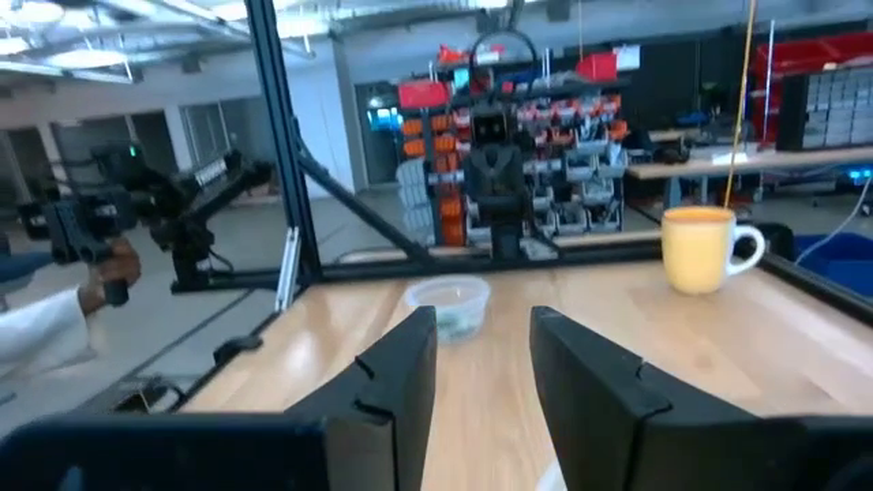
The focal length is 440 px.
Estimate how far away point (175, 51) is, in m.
4.894
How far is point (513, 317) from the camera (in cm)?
58.1
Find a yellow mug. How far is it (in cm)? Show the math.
Pixel: (701, 232)
Endpoints: (714, 207), (714, 291)
Size in the image = 291 − 207 = 84 px
Physical size ≈ 10.9 cm
Depth = focal length × physical size / size in the image = 440 × 10.9 / 84 = 57.1 cm
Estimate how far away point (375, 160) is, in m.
5.372
